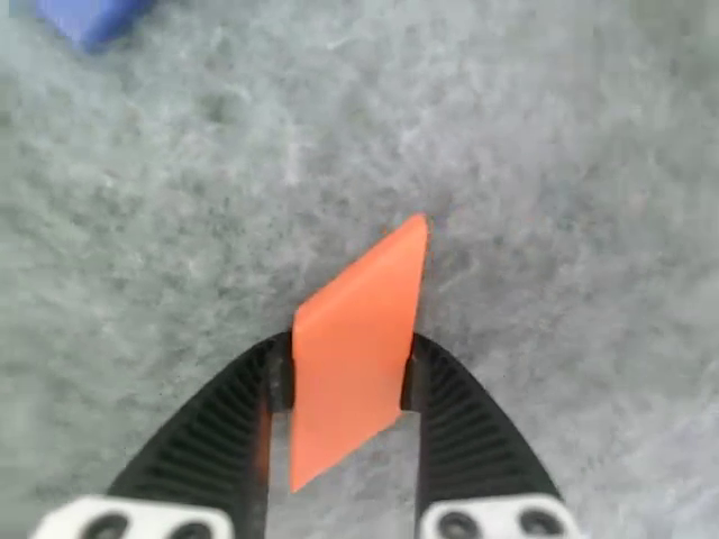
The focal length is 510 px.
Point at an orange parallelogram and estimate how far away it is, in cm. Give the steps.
Location: (353, 330)
Endpoints: (292, 342), (405, 360)
Span in pixels = sqrt((405 - 292)**2 + (360 - 342)**2) = 114 px
True span ~ 2.7 cm
Distance from the camera = focal length * true span / span in pixels = 510 * 2.7 / 114 = 12.1 cm
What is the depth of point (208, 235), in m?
0.111
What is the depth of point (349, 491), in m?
0.148
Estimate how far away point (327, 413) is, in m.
0.125
